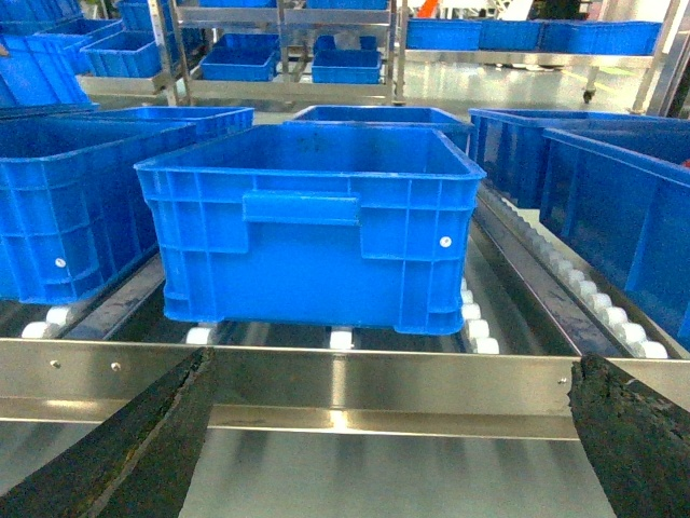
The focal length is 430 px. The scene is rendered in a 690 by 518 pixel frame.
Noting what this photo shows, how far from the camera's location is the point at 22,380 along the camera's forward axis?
406 mm

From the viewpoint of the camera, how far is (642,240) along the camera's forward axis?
19.63 inches

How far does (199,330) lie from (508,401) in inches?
12.27

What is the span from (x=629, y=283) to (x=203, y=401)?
1.854ft

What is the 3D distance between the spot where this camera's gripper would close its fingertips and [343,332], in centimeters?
34.8

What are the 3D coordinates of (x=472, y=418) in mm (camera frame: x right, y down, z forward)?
(116, 145, 417)

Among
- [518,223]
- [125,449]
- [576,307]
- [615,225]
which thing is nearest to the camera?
[125,449]

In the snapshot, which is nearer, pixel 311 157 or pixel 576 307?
pixel 576 307

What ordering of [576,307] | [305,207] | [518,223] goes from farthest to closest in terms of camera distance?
[518,223] → [576,307] → [305,207]

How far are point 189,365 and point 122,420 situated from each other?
0.059 feet

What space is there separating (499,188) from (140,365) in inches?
32.14

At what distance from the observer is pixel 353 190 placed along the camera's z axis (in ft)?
1.238

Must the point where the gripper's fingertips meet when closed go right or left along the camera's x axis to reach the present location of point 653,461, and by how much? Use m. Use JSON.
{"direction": "right", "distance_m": 0.043}

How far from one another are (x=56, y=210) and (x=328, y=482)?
54.0cm

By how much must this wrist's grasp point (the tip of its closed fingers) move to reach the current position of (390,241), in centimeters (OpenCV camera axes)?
(2.6, -4.8, 29.4)

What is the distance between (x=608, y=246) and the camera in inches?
22.83

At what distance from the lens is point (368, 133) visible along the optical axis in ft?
2.540

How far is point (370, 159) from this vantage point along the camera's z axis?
31.16 inches

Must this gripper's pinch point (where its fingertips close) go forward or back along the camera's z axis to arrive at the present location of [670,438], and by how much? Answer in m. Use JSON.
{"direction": "back", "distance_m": 0.028}

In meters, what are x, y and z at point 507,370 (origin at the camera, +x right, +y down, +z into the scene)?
(0.140, 0.092, 0.389)

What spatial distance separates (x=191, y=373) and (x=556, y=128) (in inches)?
31.54

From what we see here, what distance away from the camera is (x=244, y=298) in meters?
0.435

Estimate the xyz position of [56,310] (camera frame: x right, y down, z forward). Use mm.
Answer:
(-325, 46, 469)

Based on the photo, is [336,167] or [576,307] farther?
[336,167]

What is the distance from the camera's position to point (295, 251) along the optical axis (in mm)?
407

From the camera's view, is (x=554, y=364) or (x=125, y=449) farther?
(x=554, y=364)

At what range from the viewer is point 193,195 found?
389 mm
